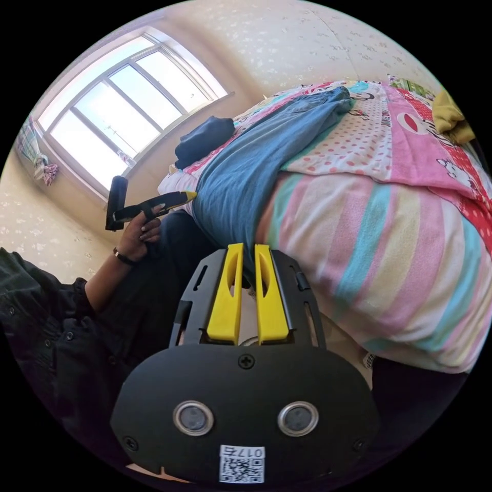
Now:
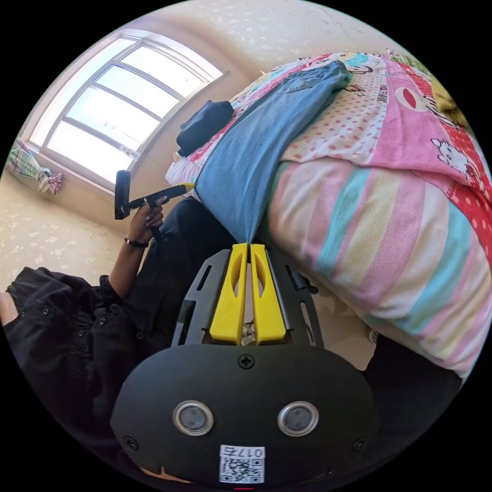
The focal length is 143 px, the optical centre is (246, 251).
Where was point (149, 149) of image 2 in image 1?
[146, 158]
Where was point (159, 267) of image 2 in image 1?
[141, 282]
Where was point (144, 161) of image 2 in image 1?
[139, 170]
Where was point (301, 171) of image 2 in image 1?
[319, 183]
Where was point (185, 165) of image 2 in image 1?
[180, 177]
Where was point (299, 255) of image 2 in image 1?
[313, 278]
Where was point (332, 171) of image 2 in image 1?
[354, 185]
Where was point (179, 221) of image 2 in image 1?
[167, 235]
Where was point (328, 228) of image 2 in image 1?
[355, 246]
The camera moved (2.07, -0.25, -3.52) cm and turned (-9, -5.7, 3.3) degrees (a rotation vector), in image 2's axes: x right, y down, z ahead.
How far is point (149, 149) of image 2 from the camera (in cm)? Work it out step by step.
Match in image 1: (146, 158)
Lens distortion: too large to triangulate
Depth by eye ≈ 101.7 cm
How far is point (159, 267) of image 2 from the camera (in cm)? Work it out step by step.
Match in image 1: (141, 282)
Lens distortion: too large to triangulate
Depth by eye ≈ 33.3 cm
